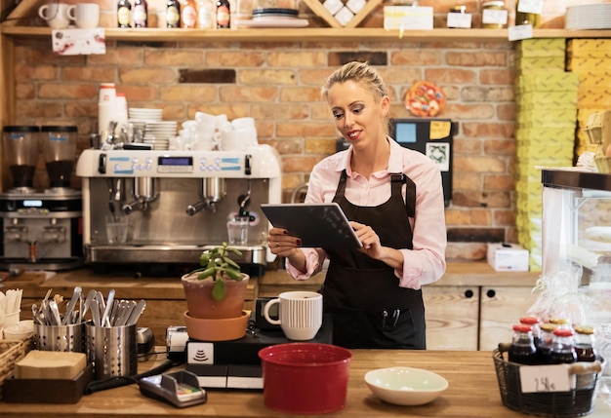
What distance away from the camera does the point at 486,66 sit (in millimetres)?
4203

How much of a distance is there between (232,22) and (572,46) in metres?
1.64

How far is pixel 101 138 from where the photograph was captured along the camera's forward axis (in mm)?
3881

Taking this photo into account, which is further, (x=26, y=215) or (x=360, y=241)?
(x=26, y=215)

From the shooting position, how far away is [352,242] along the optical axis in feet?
7.32

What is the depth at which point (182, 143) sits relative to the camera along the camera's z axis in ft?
12.6

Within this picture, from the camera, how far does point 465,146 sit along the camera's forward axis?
4.23 meters

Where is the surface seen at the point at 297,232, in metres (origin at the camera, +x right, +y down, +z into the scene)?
(-0.02, 0.06, 2.28)

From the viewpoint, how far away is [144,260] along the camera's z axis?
3691 millimetres

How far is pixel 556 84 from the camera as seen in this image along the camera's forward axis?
3945 millimetres

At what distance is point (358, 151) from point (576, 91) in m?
1.68

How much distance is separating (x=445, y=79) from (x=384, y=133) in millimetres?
1545

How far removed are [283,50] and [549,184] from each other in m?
2.18

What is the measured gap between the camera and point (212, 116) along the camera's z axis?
3928mm

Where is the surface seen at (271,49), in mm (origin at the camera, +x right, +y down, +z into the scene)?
(-169, -802, 4219)

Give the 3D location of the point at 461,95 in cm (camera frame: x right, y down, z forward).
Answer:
(78, -57, 421)

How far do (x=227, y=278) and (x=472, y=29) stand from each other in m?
2.44

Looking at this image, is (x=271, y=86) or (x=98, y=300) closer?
(x=98, y=300)

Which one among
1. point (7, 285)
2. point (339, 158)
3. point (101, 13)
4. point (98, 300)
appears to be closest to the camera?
point (98, 300)

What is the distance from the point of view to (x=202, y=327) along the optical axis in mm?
2029

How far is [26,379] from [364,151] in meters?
1.29

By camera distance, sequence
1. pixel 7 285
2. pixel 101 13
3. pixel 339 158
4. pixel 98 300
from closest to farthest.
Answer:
pixel 98 300, pixel 339 158, pixel 7 285, pixel 101 13

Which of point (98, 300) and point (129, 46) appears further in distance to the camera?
point (129, 46)
